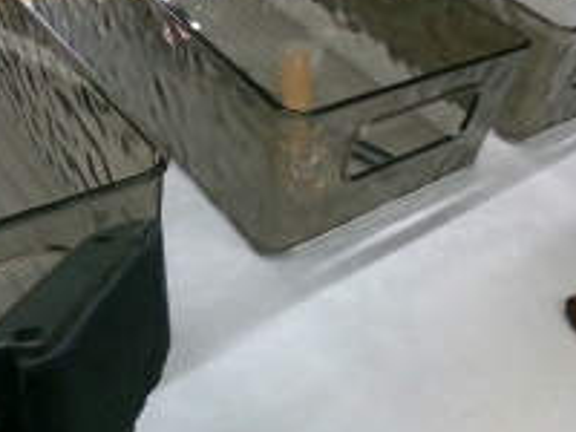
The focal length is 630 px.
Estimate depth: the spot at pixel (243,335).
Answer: 24.4 cm
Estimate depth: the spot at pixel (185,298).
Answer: 25.3 cm
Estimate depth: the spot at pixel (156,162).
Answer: 19.8 cm
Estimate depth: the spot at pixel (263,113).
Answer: 23.1 cm
